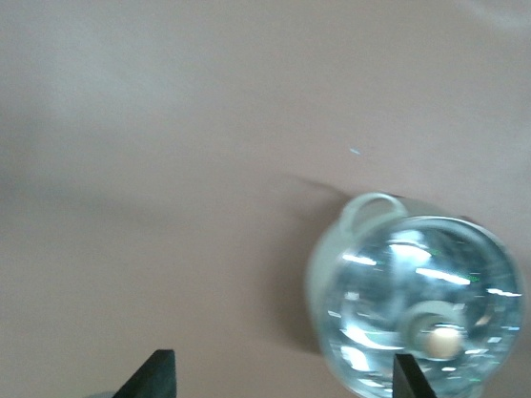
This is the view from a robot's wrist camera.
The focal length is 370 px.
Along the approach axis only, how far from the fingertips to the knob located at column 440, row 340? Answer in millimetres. approx. 210 mm
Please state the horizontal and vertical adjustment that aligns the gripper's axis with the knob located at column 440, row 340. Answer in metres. 0.147 m to the right; 0.067 m down
